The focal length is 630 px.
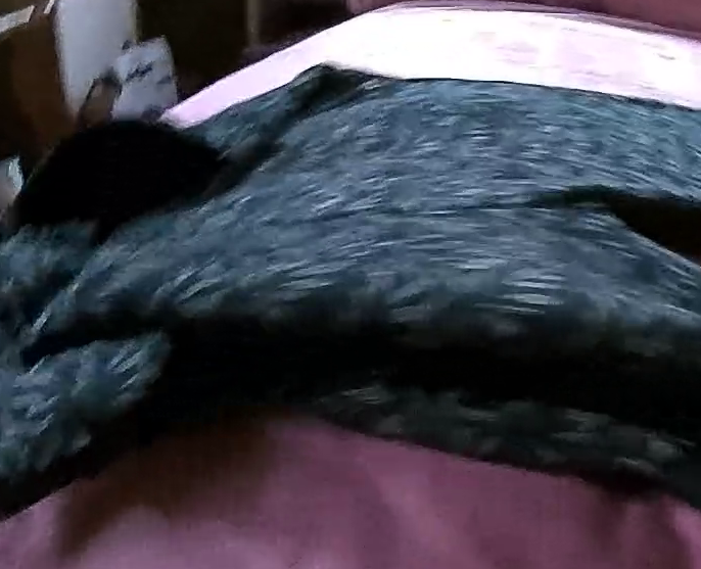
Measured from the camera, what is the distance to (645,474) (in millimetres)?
155

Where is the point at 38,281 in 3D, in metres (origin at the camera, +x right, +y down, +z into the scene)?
(-0.129, -0.008, 0.239)

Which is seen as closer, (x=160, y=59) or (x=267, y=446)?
(x=267, y=446)

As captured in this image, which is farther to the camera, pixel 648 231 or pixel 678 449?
pixel 648 231

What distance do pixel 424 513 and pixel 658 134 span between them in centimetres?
33.4

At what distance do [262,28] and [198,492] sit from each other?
6.212ft

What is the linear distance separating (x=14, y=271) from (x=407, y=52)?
500 millimetres

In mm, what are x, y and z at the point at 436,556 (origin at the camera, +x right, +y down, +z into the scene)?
(21, 70, 151)

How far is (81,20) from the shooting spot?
134.0cm

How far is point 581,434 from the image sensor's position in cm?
16.4

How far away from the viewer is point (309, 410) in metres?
0.194

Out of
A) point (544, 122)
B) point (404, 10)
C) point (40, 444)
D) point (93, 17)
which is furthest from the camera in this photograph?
point (93, 17)

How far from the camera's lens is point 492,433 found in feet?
0.564

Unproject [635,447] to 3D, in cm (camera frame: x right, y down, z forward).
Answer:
(7.9, 4.4, 15.8)

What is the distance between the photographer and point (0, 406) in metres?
0.161

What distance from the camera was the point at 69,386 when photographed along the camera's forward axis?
171 millimetres

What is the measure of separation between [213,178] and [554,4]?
0.942 metres

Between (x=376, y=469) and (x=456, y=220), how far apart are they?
0.108 m

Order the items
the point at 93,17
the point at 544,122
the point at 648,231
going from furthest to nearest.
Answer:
the point at 93,17
the point at 544,122
the point at 648,231

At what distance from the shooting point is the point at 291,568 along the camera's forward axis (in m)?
0.151

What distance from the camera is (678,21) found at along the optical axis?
95.2cm

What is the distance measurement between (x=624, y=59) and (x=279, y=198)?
531 millimetres

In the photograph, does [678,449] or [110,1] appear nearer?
[678,449]
